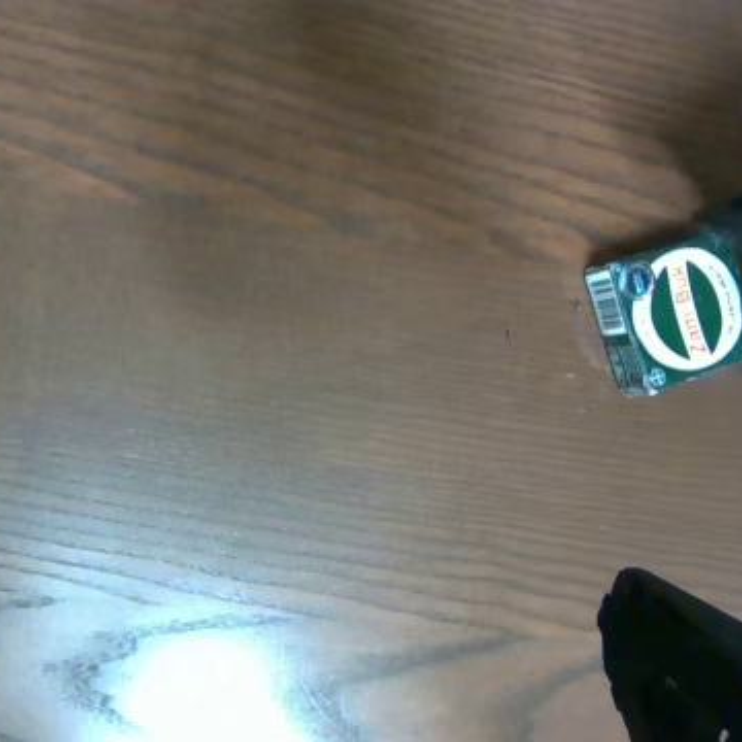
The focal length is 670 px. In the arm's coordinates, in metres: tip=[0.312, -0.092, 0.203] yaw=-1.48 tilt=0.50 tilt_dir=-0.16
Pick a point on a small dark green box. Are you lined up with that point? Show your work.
Small dark green box: at (670, 306)
Where the gripper would land: (210, 459)
Offset right in the image: about 0.210 m
Offset up in the image: about 0.073 m
Image right, in the arm's axes = (cos(yaw), sin(yaw)) = (cos(-1.48), sin(-1.48)) = (0.091, -0.996)
Image up, in the arm's axes = (-sin(yaw), cos(yaw)) = (0.996, 0.091)
Move = offset right * image right + offset up * image up = 0.210 * (0.091, -0.996) + 0.073 * (0.996, 0.091) = (0.092, -0.203) m
Target = tip + move = (0.312, -0.092) + (0.092, -0.203) = (0.404, -0.295) m
Length of the move = sqrt(0.092^2 + (-0.203)^2) = 0.223 m
Lined up (within 0.02 m)? 0.223 >= 0.02, so no
